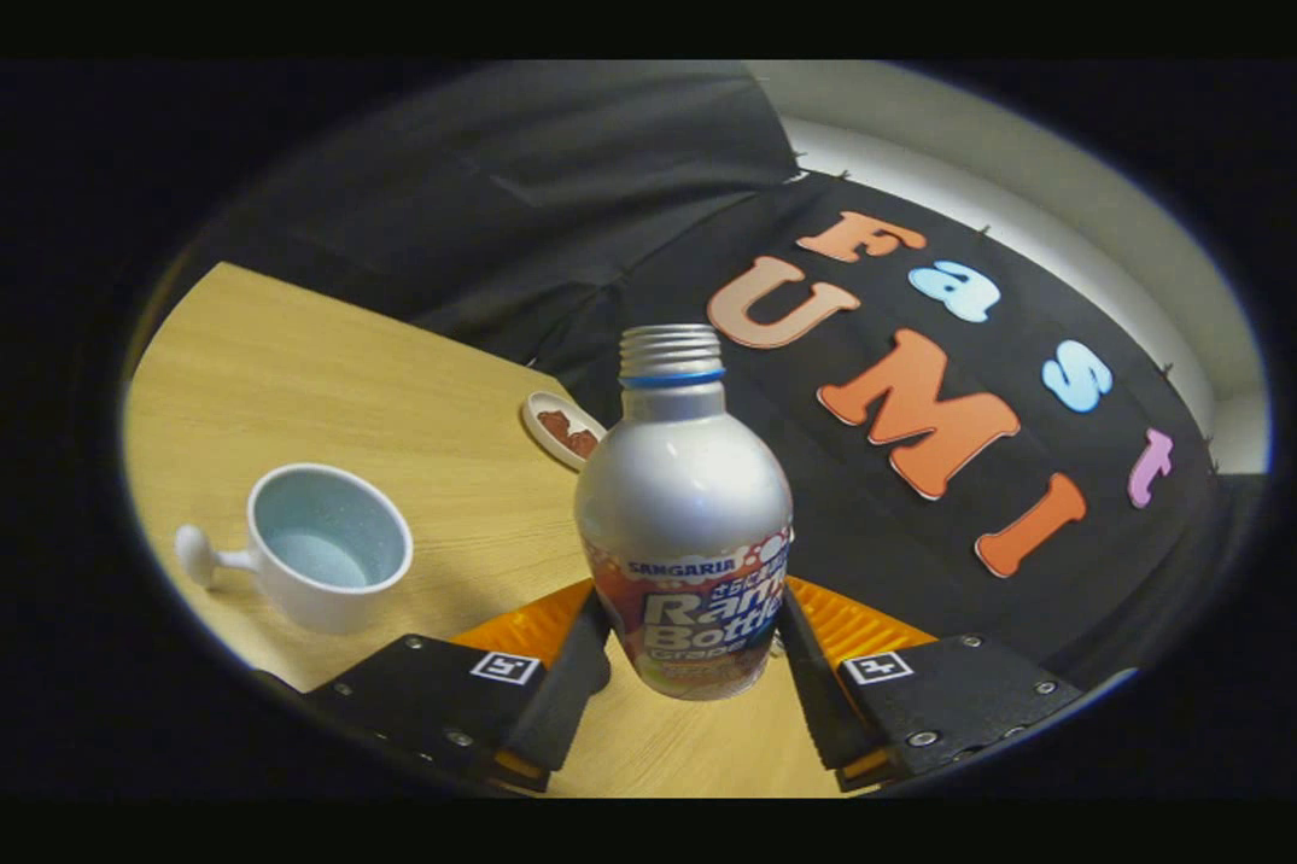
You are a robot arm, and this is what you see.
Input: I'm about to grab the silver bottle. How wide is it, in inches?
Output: 2.3 inches, roughly.
